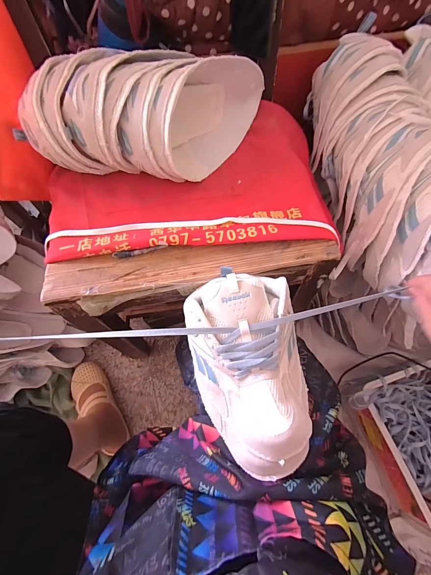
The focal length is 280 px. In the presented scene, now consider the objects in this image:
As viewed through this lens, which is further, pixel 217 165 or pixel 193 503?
pixel 217 165

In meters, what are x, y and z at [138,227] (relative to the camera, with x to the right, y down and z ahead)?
(-0.118, -0.092, 0.431)

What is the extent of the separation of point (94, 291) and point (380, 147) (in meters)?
0.473

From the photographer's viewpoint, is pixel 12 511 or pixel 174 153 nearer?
pixel 12 511

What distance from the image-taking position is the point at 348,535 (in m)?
0.257

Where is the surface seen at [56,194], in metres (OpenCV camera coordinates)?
(-0.272, -0.158, 0.478)

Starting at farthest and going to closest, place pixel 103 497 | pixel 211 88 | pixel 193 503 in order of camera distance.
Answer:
pixel 211 88 → pixel 103 497 → pixel 193 503

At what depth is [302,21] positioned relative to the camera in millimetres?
465

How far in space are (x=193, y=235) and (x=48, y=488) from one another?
39.0cm

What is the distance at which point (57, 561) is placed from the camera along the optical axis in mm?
353

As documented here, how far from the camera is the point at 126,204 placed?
0.457 meters

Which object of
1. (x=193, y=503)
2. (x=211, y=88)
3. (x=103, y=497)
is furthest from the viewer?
(x=211, y=88)

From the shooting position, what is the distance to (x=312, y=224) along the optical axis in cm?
42.1

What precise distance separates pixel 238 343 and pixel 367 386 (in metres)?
0.452

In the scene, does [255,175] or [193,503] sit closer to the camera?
[193,503]

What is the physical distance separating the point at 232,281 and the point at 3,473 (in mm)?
358

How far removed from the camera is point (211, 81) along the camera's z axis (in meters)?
0.399

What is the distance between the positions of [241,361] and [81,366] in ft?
2.118

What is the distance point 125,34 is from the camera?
1.356ft

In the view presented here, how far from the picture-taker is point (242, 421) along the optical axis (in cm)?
32.4

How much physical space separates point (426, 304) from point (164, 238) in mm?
337

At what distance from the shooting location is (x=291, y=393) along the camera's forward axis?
339 millimetres

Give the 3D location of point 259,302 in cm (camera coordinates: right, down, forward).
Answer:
(5.4, 1.9, 34.1)
